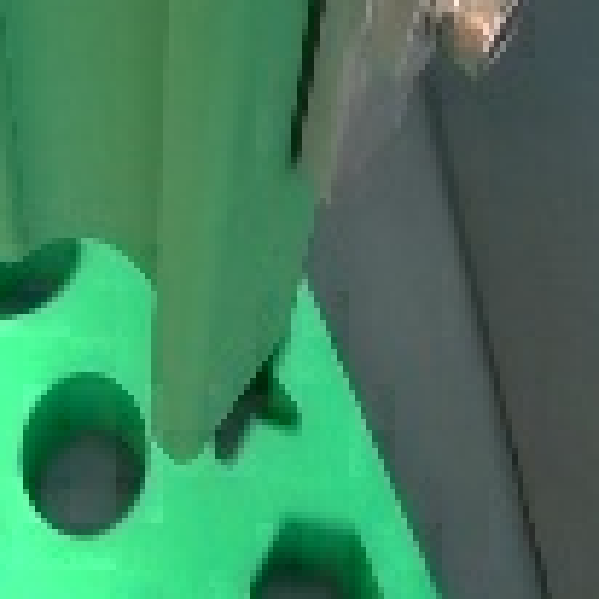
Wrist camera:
(1) Could you estimate how far the point at [136, 561] is from the camera?
(a) 180 mm (b) 360 mm
Solution: (b) 360 mm
(2) Which object has the greater depth, the point at [125, 380] or the point at [491, 363]?
(a) the point at [125, 380] (b) the point at [491, 363]
Solution: (b) the point at [491, 363]
(3) What's the z-distance of the point at [142, 154] from the camera?
(a) 111 mm (b) 172 mm
Solution: (b) 172 mm
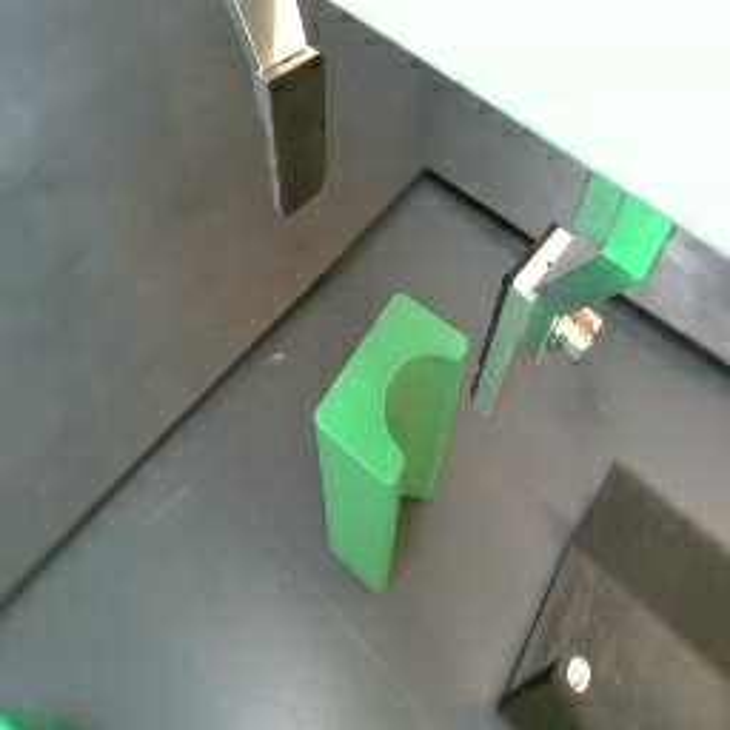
(4) Could you estimate how far the point at [594, 437] is from the camera?
(a) 274 mm (b) 86 mm (c) 186 mm (d) 126 mm
Solution: (a) 274 mm
(5) Which object has the greater depth, the point at [166, 451] or the point at [506, 81]?
(a) the point at [166, 451] (b) the point at [506, 81]
Solution: (a) the point at [166, 451]
(6) What's the z-distance of the point at [657, 537] from the camera?
(a) 1409 mm (b) 756 mm (c) 218 mm (d) 406 mm
Solution: (c) 218 mm
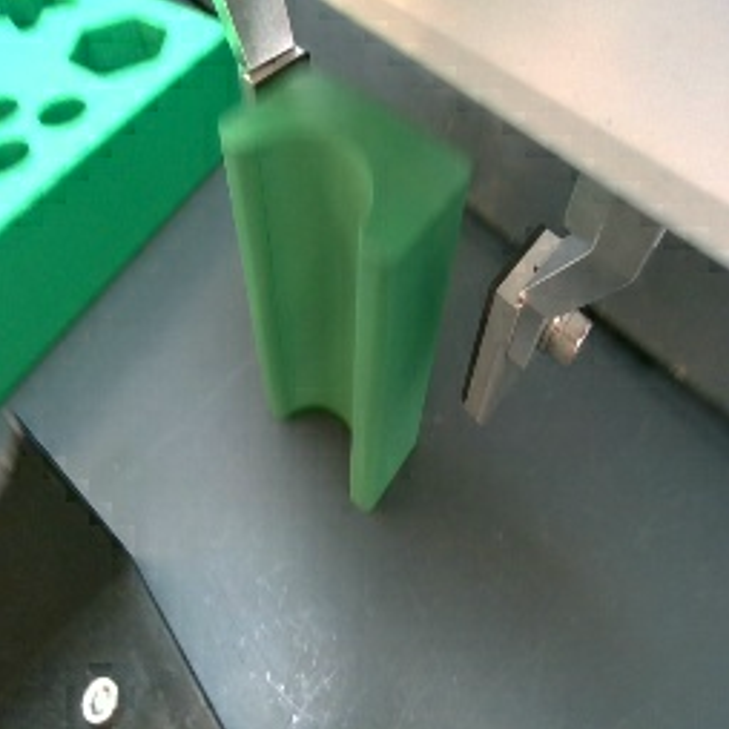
(7) Could you estimate how far the point at [110, 136] is from the camera?
(a) 63 mm (b) 360 mm (c) 202 mm (d) 113 mm
Solution: (c) 202 mm
(8) Which object has the greater depth, the point at [374, 693] or the point at [374, 70]?
(a) the point at [374, 693] (b) the point at [374, 70]
Solution: (b) the point at [374, 70]
(9) What's the z-distance of the point at [561, 299] from the camera?
(a) 48 mm (b) 146 mm (c) 101 mm (d) 70 mm
Solution: (c) 101 mm
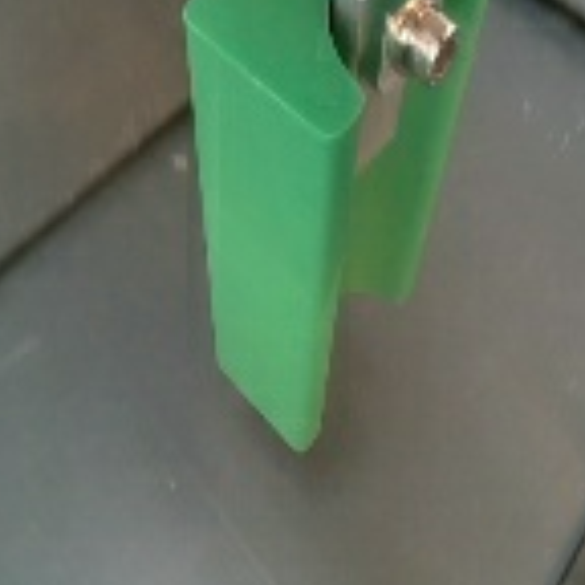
(10) Could you estimate how far the point at [335, 103] is from the camera?
(a) 116 mm (b) 218 mm
Solution: (a) 116 mm
(11) What's the z-distance of the point at [132, 570] from the camera?
(a) 459 mm (b) 673 mm (c) 214 mm (d) 313 mm
Solution: (c) 214 mm
